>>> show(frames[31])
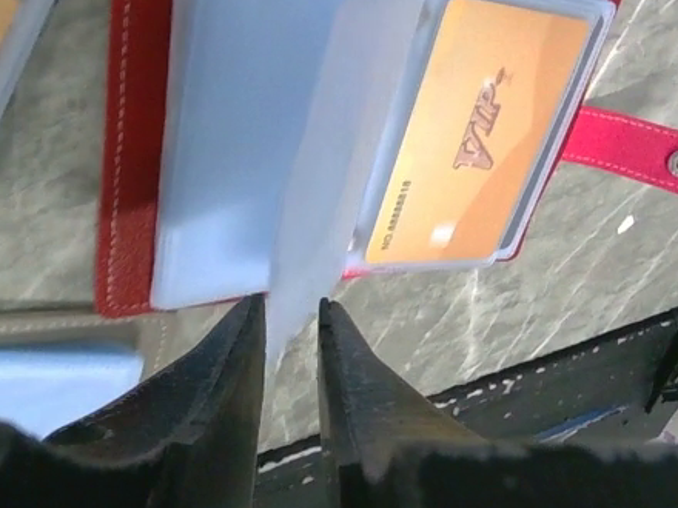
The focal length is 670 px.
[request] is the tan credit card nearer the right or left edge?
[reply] right
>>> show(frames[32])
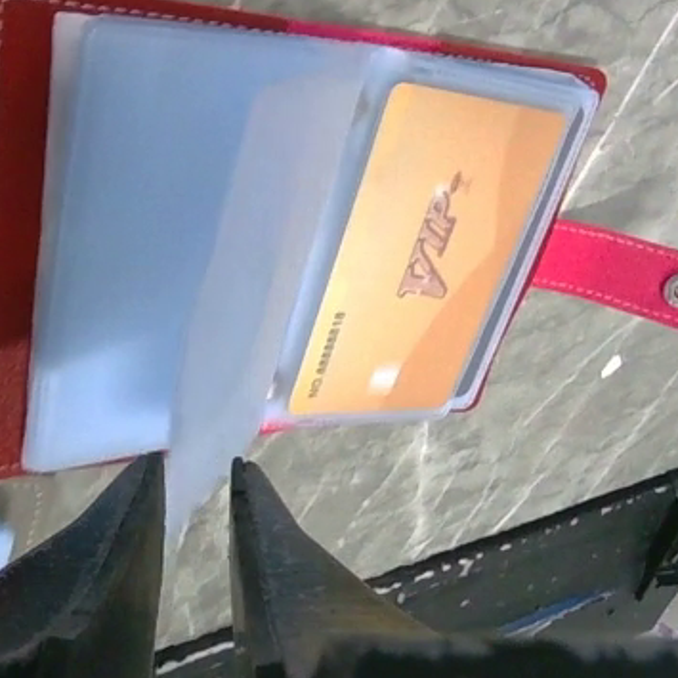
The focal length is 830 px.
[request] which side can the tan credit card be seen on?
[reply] right
